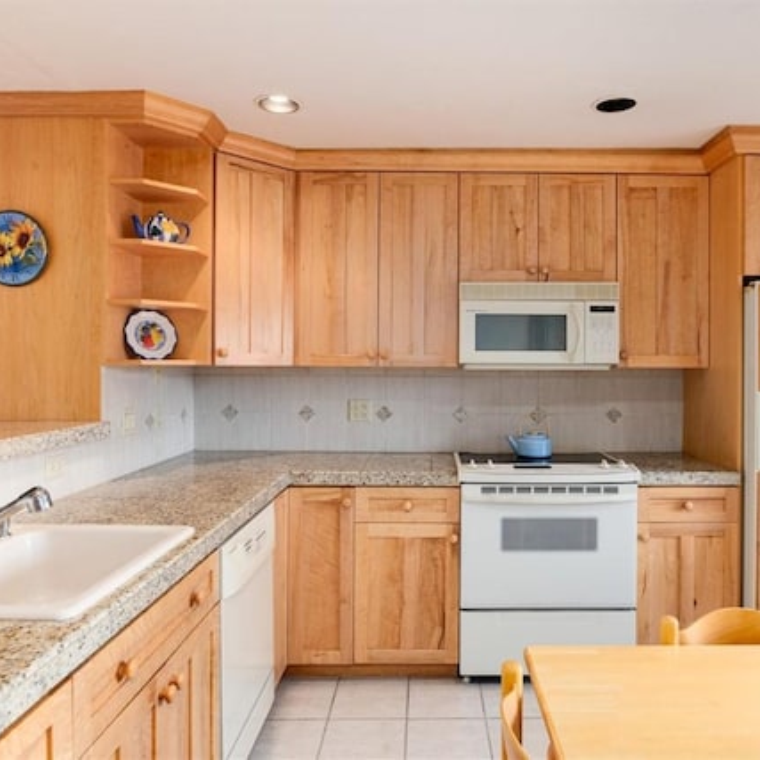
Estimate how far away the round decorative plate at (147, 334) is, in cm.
248.4
